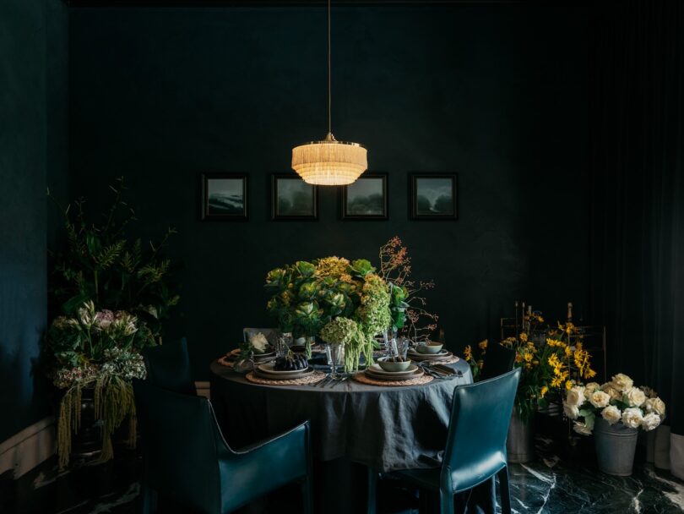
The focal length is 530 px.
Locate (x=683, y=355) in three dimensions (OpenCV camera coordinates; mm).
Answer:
(2060, 593, 3219)

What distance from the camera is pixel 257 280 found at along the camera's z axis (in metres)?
4.46

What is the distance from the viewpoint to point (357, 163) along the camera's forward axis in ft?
9.82

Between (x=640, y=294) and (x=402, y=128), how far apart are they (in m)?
2.17

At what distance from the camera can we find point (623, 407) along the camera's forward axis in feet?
10.6

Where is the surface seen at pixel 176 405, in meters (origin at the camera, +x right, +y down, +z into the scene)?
(-0.58, 0.52, 1.88)

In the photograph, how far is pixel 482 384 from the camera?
6.62 feet

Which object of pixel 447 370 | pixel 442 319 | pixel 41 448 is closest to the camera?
pixel 447 370

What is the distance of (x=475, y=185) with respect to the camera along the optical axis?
442cm

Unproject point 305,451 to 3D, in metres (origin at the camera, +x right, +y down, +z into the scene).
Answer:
(-0.15, 0.78, 2.14)

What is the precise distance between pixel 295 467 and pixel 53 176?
3.30 metres

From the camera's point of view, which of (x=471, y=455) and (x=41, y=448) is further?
(x=41, y=448)

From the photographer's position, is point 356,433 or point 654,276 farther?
point 654,276

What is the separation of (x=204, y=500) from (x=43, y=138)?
279cm

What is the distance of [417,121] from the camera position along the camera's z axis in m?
4.43

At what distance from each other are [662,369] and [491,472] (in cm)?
186

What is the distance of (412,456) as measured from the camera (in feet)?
7.12

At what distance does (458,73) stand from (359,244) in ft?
5.38

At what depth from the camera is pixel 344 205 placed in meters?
4.39

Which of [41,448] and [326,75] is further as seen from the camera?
[326,75]

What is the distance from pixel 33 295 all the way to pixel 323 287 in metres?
2.12

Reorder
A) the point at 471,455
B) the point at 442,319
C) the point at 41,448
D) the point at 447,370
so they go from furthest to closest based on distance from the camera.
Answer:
the point at 442,319 → the point at 41,448 → the point at 447,370 → the point at 471,455

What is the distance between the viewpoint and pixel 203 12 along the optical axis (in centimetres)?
445
